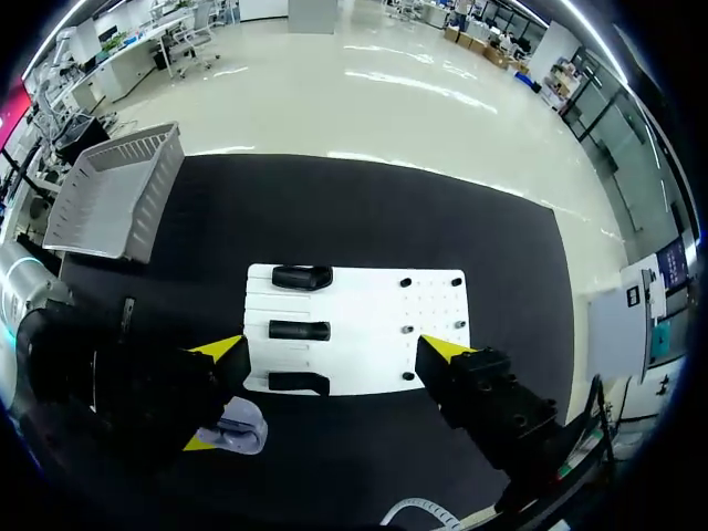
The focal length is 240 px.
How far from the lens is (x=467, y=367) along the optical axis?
77mm

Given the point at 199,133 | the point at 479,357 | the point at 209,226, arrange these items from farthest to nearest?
the point at 199,133 > the point at 209,226 > the point at 479,357

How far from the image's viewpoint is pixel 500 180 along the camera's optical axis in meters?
0.390

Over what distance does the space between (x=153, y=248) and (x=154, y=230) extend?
0.027 metres

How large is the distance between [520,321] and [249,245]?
448 mm

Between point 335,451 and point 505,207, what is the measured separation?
1.672ft

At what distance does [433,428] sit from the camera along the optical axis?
23.9 cm

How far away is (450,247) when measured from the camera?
330mm

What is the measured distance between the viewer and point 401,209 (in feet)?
1.114

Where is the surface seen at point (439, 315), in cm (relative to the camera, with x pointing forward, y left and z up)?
(28.6, -13.2, -7.7)

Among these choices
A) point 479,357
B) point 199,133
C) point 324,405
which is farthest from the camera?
point 199,133

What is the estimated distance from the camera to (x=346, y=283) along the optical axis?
0.287 m

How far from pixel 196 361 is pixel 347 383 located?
0.713 ft

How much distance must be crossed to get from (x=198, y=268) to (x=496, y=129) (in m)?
0.528

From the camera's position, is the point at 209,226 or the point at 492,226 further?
the point at 492,226

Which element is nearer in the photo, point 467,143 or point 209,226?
point 209,226

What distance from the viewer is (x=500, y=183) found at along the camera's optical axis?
15.55 inches

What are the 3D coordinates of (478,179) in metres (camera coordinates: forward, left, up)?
(0.399, -0.281, 0.160)

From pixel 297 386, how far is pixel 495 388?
210 millimetres

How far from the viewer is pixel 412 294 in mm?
291

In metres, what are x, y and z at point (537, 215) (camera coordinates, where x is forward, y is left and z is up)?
(0.395, -0.457, 0.100)

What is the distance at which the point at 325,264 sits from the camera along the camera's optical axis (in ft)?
0.975

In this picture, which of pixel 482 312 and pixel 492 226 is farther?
pixel 492 226
